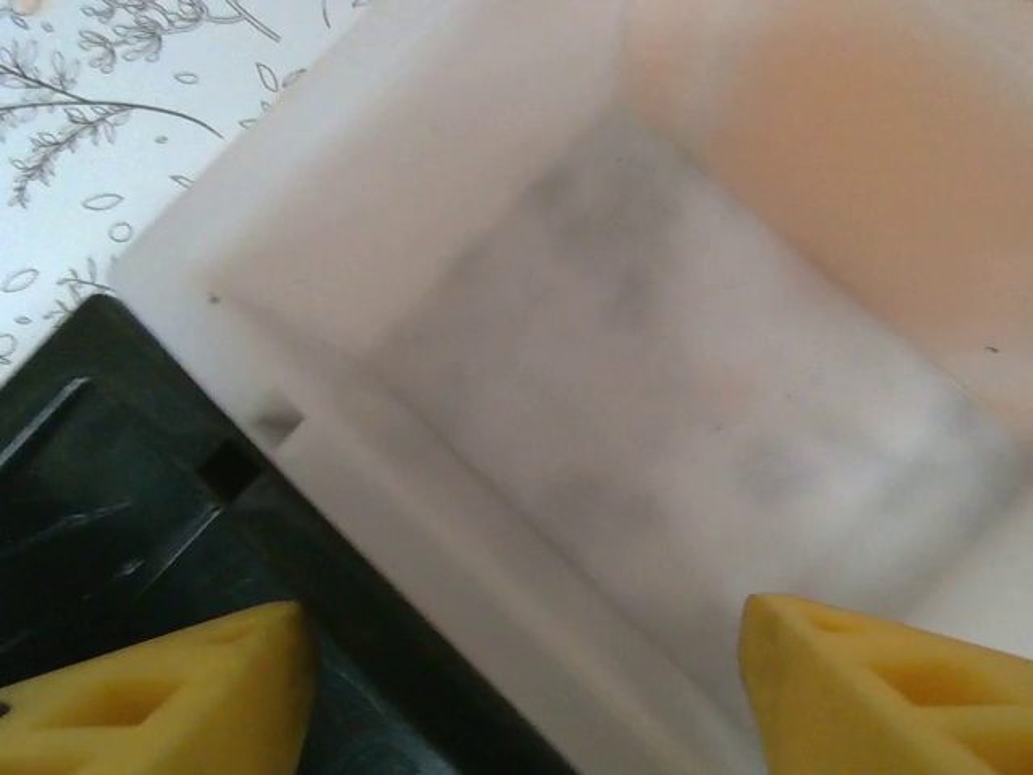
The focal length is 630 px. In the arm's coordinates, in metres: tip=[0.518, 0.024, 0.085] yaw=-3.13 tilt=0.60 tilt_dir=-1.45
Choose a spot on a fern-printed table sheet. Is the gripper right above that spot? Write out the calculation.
Fern-printed table sheet: pixel (126, 92)
Going straight down, the gripper lands at: (529, 627)
Error right in the image ≈ -0.119 m
Error up in the image ≈ 0.135 m
Image right, in the arm's axes = (cos(yaw), sin(yaw)) = (cos(-3.13), sin(-3.13)) = (-1.000, -0.012)
Image up, in the arm's axes = (-sin(yaw), cos(yaw)) = (0.012, -1.000)
Move = error right · image right + error up · image up = -0.119 · (-1.000, -0.012) + 0.135 · (0.012, -1.000) = (0.121, -0.134) m
Goal = tip + move = (0.518, 0.024) + (0.121, -0.134) = (0.639, -0.110) m
Length of the move = √(0.121² + (-0.134)²) = 0.181 m
Lined up (within 0.02 m)? 0.181 ≥ 0.02, so no
